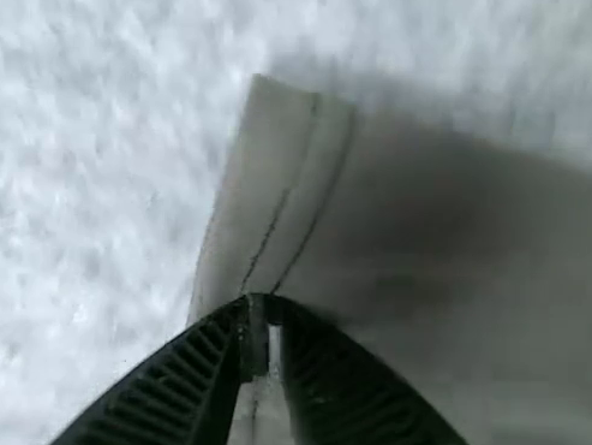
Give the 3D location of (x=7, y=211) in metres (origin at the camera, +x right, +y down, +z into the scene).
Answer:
(-0.063, -0.002, 0.118)

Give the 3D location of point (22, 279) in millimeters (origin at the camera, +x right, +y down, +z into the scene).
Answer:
(-64, 13, 127)

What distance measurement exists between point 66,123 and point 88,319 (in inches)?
1.94

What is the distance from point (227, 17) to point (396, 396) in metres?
0.07

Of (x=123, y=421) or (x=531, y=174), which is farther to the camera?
(x=531, y=174)

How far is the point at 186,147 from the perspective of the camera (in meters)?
0.11

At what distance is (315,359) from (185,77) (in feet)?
0.20

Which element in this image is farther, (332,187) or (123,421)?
(332,187)

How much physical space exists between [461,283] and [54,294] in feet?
0.31

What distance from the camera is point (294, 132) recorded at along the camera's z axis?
0.11m

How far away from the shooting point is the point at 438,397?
5.14 inches

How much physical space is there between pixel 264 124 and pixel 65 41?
0.04 meters

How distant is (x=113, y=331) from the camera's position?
0.13 metres

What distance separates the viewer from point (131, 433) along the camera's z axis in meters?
0.08

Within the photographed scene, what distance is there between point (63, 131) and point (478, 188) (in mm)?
86

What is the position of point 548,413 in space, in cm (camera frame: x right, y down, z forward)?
(6.0, 4.5, 13.2)

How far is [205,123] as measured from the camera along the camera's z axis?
0.11 meters

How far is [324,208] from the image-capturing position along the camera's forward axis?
0.375 feet

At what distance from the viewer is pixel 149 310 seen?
13.2 centimetres

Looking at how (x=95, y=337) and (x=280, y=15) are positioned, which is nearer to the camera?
(x=280, y=15)

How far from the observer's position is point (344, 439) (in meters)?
0.08
